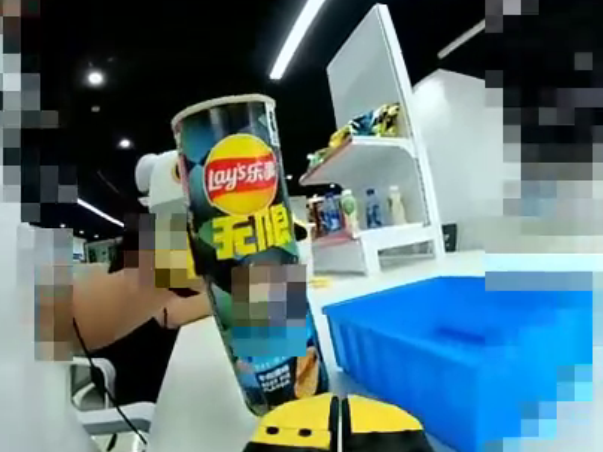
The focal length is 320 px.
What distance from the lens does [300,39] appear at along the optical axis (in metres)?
2.30

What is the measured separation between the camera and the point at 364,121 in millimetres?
1296

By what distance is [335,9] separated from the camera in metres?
2.41

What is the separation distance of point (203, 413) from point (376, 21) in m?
1.74

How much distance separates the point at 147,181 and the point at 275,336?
0.682ft

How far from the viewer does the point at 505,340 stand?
10.14 inches

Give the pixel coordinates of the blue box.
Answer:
(479,351)

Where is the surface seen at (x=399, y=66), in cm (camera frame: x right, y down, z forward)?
(43.6, -76.9, 131.2)

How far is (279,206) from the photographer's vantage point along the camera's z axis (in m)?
0.18

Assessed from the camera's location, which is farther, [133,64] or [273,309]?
[133,64]

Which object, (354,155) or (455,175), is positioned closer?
(354,155)

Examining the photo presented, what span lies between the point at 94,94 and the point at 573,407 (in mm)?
4007

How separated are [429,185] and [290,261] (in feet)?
3.97

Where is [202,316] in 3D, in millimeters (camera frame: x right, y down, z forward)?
(-277, 243, 811)

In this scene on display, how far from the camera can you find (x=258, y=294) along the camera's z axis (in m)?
0.18

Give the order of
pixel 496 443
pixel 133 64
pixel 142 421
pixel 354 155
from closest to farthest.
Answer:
pixel 496 443
pixel 142 421
pixel 354 155
pixel 133 64

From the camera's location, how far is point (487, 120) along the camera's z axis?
294.0 centimetres

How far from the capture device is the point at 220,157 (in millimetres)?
165
